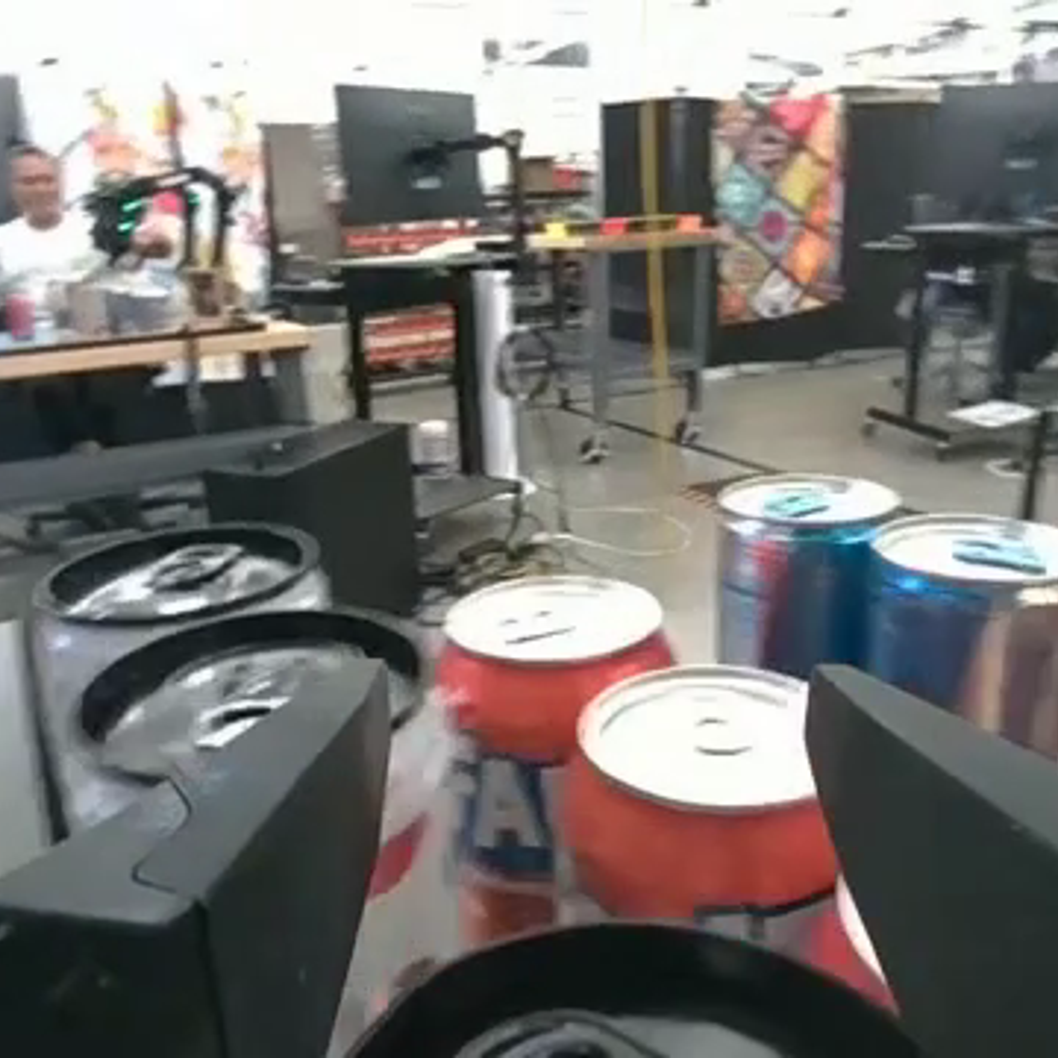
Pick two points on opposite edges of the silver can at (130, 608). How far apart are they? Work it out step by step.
Real size ≈ 5.7 cm
Edge pixels: (33, 647), (309, 538)
Size in pixels = √((309 − 33)² + (647 − 538)²) = 297 px
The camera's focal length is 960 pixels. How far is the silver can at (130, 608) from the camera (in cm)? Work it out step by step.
Depth = focal length × real size ÷ size in pixels = 960 × 5.7 ÷ 297 = 18.4 cm
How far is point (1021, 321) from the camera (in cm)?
406.5
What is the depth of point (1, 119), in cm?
345.0
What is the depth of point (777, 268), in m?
5.541
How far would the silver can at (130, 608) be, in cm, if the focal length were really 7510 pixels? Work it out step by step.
Depth = focal length × real size ÷ size in pixels = 7510 × 5.7 ÷ 297 = 144.1 cm
